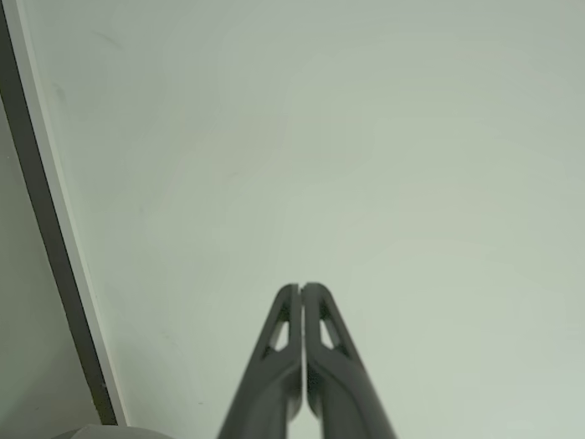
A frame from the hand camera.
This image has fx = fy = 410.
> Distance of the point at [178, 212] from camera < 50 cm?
no
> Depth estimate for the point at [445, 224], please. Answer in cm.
approx. 74.1 cm
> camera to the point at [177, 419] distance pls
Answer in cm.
approx. 95.6 cm
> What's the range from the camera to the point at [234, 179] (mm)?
approx. 726 mm
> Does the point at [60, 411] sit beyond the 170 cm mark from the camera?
no
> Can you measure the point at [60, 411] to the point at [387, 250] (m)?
approx. 0.754 m
